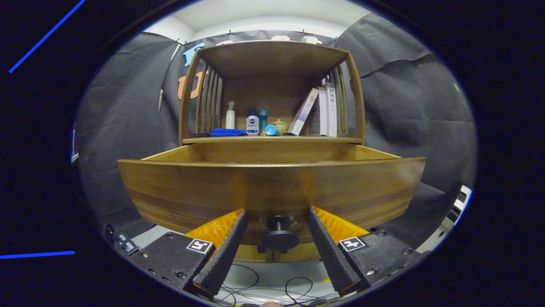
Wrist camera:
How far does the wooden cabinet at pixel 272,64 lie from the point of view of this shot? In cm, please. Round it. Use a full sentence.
The wooden cabinet at pixel 272,64 is at a depth of 48 centimeters.
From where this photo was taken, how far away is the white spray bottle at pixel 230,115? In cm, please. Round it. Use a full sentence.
From the viewpoint of this photo, the white spray bottle at pixel 230,115 is 61 centimeters away.
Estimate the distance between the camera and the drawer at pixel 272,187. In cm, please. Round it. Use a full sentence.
From the viewpoint of this photo, the drawer at pixel 272,187 is 13 centimeters away.
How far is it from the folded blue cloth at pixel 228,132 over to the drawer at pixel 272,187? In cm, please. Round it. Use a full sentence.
Measured in 3D, the distance from the folded blue cloth at pixel 228,132 to the drawer at pixel 272,187 is 47 centimeters.
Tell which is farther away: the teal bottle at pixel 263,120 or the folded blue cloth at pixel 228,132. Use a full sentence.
Given the teal bottle at pixel 263,120 and the folded blue cloth at pixel 228,132, the farther one from the lens is the teal bottle.
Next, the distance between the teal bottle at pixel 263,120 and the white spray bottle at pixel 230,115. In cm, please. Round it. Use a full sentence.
Measured in 3D, the distance from the teal bottle at pixel 263,120 to the white spray bottle at pixel 230,115 is 16 centimeters.
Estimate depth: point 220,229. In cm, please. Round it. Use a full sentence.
Relative to the camera, point 220,229 sits at a depth of 9 centimeters.
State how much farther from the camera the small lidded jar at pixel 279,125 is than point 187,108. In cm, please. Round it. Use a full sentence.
The depth gap between point 187,108 and the farther small lidded jar at pixel 279,125 is 26 centimeters.
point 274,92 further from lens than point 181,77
no
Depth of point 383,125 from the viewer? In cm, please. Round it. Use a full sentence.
The camera's distance to point 383,125 comes out to 70 centimeters.
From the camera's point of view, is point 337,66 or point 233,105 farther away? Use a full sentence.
Depth comparison of point 233,105 and point 337,66: the farther is point 233,105.
